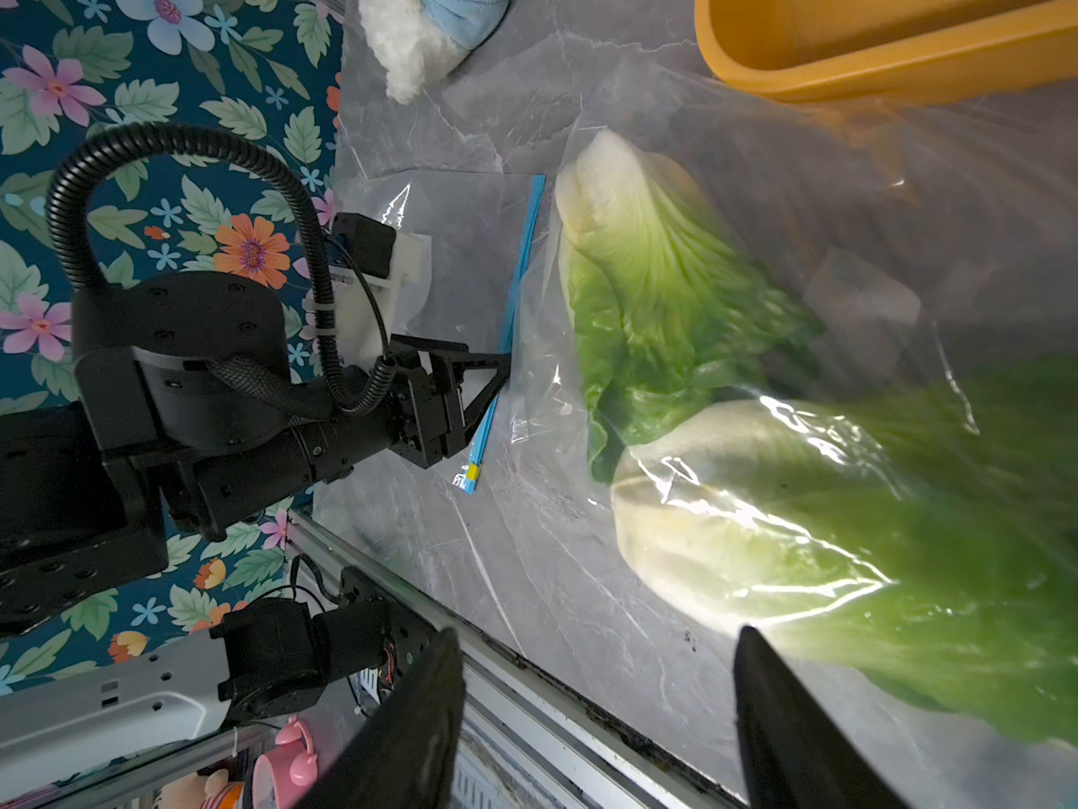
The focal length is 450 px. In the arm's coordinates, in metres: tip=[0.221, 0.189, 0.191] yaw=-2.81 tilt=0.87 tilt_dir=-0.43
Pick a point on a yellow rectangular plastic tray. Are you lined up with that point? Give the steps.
Yellow rectangular plastic tray: pixel (920, 52)
Going straight down, the gripper lands at: (742, 569)
Error right in the image ≈ 0.056 m
Error up in the image ≈ 0.168 m
Image right, in the arm's axes = (cos(yaw), sin(yaw)) = (cos(-2.81), sin(-2.81)) = (-0.946, -0.326)
Image up, in the arm's axes = (-sin(yaw), cos(yaw)) = (0.326, -0.946)
Move = error right × image right + error up × image up = 0.056 × (-0.946, -0.326) + 0.168 × (0.326, -0.946) = (0.002, -0.177) m
New position = tip + move = (0.221, 0.189) + (0.002, -0.177) = (0.223, 0.012) m
Distance to move = √(0.002² + (-0.177)²) = 0.177 m
Lined up (within 0.02 m)? 0.177 ≥ 0.02, so no
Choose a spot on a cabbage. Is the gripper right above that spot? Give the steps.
Cabbage: pixel (678, 310)
Going straight down, the gripper lands at: (742, 569)
Error right in the image ≈ -0.025 m
Error up in the image ≈ 0.090 m
Image right, in the arm's axes = (cos(yaw), sin(yaw)) = (cos(-2.81), sin(-2.81)) = (-0.946, -0.326)
Image up, in the arm's axes = (-sin(yaw), cos(yaw)) = (0.326, -0.946)
Move = error right × image right + error up × image up = -0.025 × (-0.946, -0.326) + 0.090 × (0.326, -0.946) = (0.053, -0.077) m
New position = tip + move = (0.221, 0.189) + (0.053, -0.077) = (0.274, 0.112) m
Distance to move = √(0.053² + (-0.077)²) = 0.093 m
Lined up (within 0.02 m)? 0.093 ≥ 0.02, so no
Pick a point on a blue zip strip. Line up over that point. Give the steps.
Blue zip strip: pixel (538, 181)
Going straight down, the gripper lands at: (742, 569)
Error right in the image ≈ -0.200 m
Error up in the image ≈ 0.239 m
Image right, in the arm's axes = (cos(yaw), sin(yaw)) = (cos(-2.81), sin(-2.81)) = (-0.946, -0.326)
Image up, in the arm's axes = (-sin(yaw), cos(yaw)) = (0.326, -0.946)
Move = error right × image right + error up × image up = -0.200 × (-0.946, -0.326) + 0.239 × (0.326, -0.946) = (0.267, -0.161) m
New position = tip + move = (0.221, 0.189) + (0.267, -0.161) = (0.488, 0.028) m
Distance to move = √(0.267² + (-0.161)²) = 0.312 m
Lined up already (within 0.02 m)? 0.312 ≥ 0.02, so no
